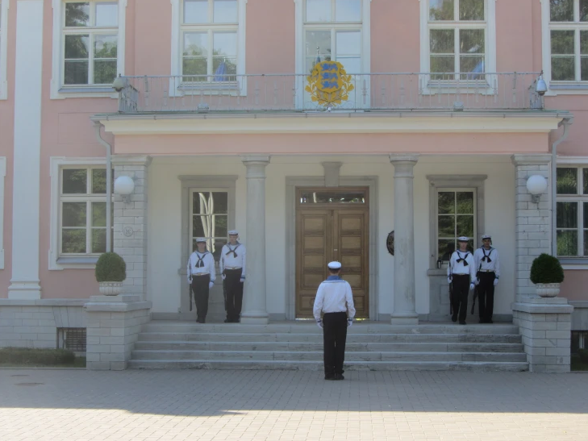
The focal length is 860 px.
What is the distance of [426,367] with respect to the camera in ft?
46.8

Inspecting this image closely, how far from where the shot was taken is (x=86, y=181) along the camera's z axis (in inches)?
688

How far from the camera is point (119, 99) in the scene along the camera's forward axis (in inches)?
624

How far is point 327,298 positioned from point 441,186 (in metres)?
5.45

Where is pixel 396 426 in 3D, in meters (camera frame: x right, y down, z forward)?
(1.12, 2.26, 9.41)

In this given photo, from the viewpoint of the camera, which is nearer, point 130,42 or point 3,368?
point 3,368

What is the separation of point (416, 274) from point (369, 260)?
3.23 feet

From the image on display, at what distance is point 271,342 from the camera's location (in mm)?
14970

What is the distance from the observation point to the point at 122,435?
29.0ft

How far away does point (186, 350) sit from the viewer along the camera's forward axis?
48.7 ft

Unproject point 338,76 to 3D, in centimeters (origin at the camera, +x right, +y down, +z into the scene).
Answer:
(81, -263, 1560)

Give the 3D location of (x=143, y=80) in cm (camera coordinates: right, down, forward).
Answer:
(-299, -278, 1697)

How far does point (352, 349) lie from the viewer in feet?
48.2

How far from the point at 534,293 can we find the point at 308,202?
4947 millimetres

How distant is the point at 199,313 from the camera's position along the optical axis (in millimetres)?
16048

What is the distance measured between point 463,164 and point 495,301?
2.82 metres

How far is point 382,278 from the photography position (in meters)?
17.3

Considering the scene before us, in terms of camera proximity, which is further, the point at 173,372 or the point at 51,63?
the point at 51,63

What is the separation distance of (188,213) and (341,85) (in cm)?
432

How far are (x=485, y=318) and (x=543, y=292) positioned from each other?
7.08ft

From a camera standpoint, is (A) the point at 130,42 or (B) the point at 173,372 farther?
(A) the point at 130,42
